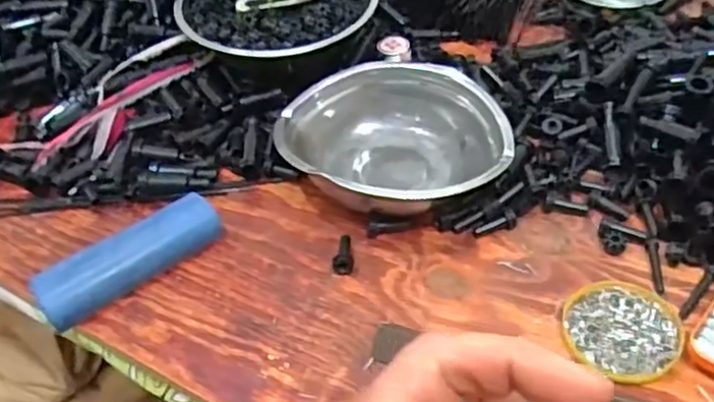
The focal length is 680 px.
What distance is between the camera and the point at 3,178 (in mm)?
710

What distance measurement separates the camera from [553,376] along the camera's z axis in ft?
0.578

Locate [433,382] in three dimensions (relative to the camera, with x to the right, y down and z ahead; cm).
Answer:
(2.0, 4.8, 18.0)

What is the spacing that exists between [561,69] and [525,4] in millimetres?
163

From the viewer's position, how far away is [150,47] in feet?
2.578

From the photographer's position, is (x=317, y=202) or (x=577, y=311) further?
(x=317, y=202)

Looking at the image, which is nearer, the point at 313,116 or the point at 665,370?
the point at 665,370

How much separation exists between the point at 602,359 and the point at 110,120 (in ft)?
1.732

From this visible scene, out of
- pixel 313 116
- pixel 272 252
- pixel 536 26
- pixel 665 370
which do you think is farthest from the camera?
pixel 536 26

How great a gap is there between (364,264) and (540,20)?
17.78 inches

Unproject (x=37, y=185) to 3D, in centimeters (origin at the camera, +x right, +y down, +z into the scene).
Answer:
(-32.4, -1.6, 68.3)

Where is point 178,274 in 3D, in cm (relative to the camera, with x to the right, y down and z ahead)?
(-16.0, 6.5, 60.7)

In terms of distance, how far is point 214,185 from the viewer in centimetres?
67.6

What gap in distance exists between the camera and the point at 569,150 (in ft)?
2.167

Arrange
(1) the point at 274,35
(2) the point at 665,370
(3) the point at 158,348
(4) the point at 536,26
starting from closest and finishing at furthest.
(2) the point at 665,370 → (3) the point at 158,348 → (1) the point at 274,35 → (4) the point at 536,26

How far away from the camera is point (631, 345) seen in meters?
0.509

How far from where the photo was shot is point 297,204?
25.89 inches

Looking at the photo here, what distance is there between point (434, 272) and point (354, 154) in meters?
0.176

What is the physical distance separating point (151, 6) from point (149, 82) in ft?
0.410

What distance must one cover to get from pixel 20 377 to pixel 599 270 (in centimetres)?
77.6

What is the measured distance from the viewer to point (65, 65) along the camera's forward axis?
0.802 m

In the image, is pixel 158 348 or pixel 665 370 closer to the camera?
pixel 665 370

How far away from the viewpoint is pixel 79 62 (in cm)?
79.6
